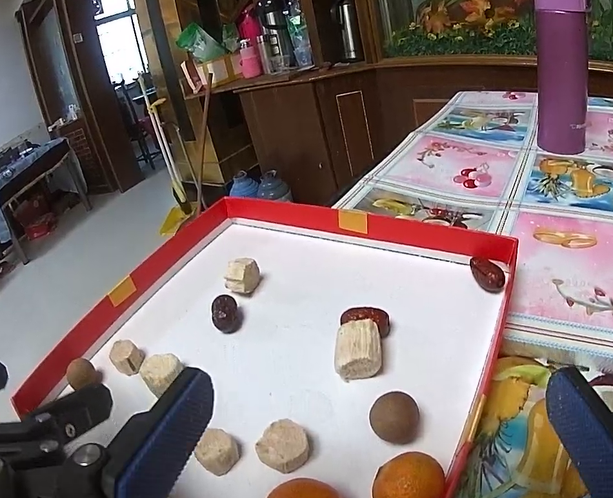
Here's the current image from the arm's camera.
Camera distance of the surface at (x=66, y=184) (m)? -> 3.461
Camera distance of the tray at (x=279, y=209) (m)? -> 0.339
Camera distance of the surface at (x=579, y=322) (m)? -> 0.198
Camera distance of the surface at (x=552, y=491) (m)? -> 0.126
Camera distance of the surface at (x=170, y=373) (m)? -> 0.216
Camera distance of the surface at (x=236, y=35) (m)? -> 1.847
